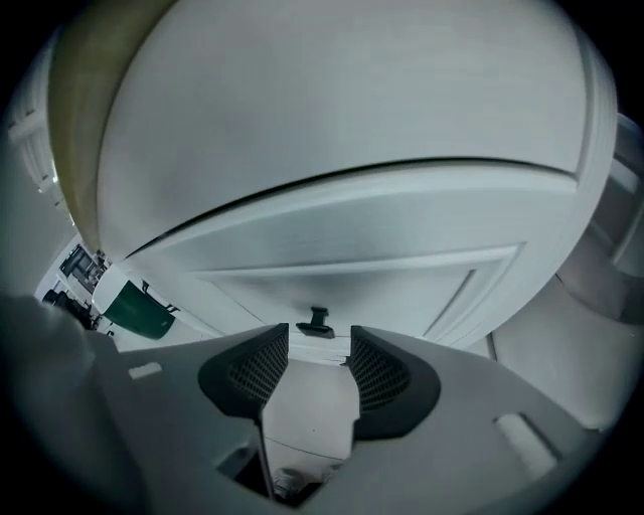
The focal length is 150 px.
pixel (258, 253) depth value:
0.092 meters
pixel (429, 302) depth value:
0.107 meters
pixel (449, 216) depth value:
0.056 meters
pixel (363, 270) depth value:
0.089 meters
pixel (366, 223) depth value:
0.067 meters
pixel (317, 268) depth value:
0.093 meters
estimated 3D distance, pixel (258, 253) to pixel (317, 268):
0.039 meters
pixel (395, 300) depth value:
0.110 meters
